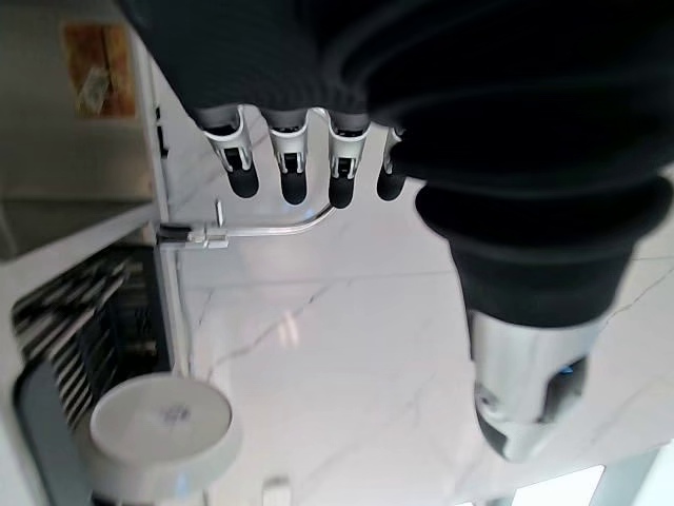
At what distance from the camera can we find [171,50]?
72 mm

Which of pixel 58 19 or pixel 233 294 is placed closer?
pixel 58 19

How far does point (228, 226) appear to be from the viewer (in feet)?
2.04

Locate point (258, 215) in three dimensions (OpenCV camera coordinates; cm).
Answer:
(-16.7, -10.7, 63.4)

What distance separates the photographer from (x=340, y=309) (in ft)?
2.44

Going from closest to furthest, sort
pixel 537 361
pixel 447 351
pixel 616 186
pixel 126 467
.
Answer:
pixel 616 186, pixel 537 361, pixel 126 467, pixel 447 351

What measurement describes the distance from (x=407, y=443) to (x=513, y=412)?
0.95 meters

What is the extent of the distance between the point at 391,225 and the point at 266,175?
27.9 centimetres

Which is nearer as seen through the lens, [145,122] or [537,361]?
[537,361]

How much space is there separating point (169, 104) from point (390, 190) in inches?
19.19

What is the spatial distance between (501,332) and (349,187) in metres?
0.13

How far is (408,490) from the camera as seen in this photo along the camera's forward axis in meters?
0.99

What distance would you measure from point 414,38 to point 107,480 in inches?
16.21

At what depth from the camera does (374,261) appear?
0.73 metres

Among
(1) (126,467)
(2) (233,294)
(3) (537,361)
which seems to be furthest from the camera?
(2) (233,294)

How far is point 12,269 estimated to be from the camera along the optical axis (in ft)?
0.44

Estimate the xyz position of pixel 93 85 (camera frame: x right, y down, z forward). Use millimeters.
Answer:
(-327, -240, 426)

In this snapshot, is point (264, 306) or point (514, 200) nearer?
point (514, 200)

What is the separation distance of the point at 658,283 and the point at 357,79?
4.270 ft

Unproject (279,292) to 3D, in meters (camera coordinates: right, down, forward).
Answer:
(-0.138, 0.046, 0.691)

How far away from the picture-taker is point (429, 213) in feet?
0.25

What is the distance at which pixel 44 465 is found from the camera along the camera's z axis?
0.15m

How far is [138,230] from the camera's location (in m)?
0.44
